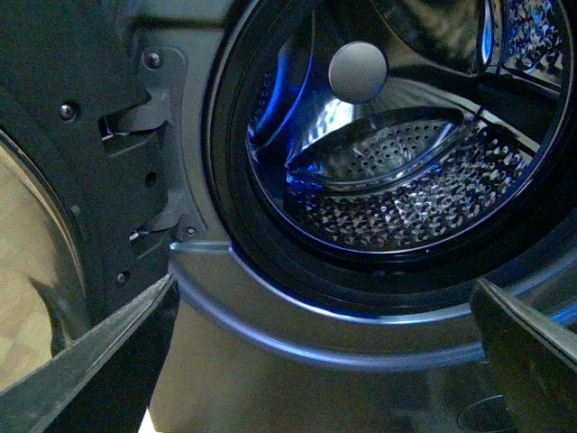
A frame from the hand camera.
- Distance of the spot at (x=161, y=134) from the lens?
- Maybe 271 millimeters.
- What's the range from the camera to the spot at (x=177, y=237)?
- 337 millimeters, roughly.
- The spot at (x=233, y=98) is how far from the camera?
- About 269 millimeters from the camera.
- Give me the depth of the spot at (x=522, y=17).
- That's 575 millimeters.
- Kindly provide the distance between the spot at (x=522, y=17) and the spot at (x=126, y=30).
- Roughly 625 millimeters in a straight line.
- closest to cam between the spot at (x=516, y=337) and the spot at (x=126, y=30)?
- That's the spot at (x=516, y=337).
- Say whether the spot at (x=297, y=19) is located less than 450 millimeters from the camera that shot this. (yes/no)
- yes
